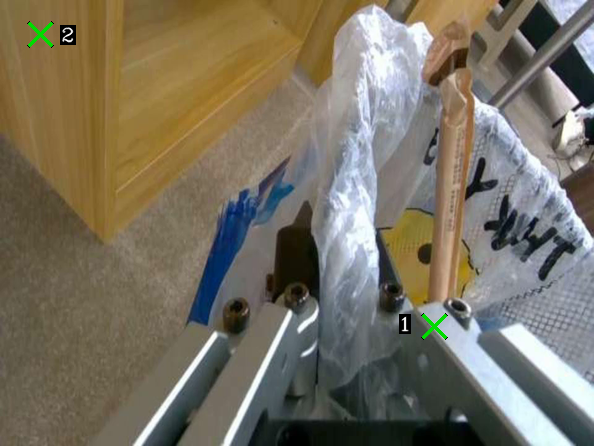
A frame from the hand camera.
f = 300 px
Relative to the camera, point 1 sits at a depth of 7.9 centimeters.
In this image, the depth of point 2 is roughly 32.0 centimeters.
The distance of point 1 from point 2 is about 42.9 centimeters.
